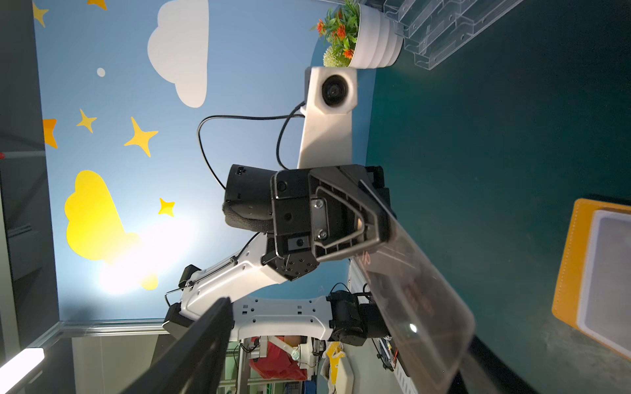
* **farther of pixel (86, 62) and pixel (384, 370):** pixel (86, 62)
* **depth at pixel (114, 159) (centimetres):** 66.6
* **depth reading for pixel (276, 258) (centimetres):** 27.1
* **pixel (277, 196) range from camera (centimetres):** 17.0
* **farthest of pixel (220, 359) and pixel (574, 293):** pixel (574, 293)
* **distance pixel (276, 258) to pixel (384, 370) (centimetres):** 42.0
